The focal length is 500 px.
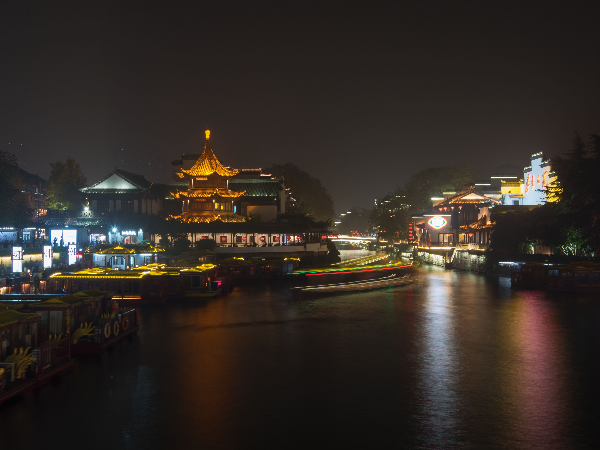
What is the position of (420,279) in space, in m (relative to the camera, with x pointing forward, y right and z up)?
(46.33, 11.15, -5.05)

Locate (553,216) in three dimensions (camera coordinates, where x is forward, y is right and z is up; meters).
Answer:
(47.07, 23.75, 0.77)

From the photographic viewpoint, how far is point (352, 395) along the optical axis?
13.3m

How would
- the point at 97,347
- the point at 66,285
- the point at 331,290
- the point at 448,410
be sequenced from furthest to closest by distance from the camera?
the point at 331,290 > the point at 66,285 > the point at 97,347 > the point at 448,410

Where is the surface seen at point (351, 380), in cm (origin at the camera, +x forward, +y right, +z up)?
(1460, 152, -455)

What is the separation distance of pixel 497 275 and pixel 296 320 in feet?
106

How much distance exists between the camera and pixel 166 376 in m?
14.9

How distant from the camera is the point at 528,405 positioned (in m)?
12.4

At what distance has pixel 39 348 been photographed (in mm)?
13437

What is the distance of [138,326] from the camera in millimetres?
20698

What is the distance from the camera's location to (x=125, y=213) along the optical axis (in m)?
69.9

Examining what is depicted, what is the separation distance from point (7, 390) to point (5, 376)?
344mm

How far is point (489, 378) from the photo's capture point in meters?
14.7

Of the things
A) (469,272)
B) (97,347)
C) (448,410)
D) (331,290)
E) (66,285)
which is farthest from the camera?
(469,272)

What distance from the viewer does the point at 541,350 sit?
18.1 m

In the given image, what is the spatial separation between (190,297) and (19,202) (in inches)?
1600

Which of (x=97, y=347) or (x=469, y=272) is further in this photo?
(x=469, y=272)

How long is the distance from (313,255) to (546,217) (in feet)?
85.6

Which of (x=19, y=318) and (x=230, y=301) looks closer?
(x=19, y=318)

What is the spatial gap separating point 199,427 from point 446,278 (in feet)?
130

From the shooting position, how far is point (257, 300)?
32154 millimetres

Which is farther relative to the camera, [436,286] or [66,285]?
[436,286]

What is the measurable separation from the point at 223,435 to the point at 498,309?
844 inches
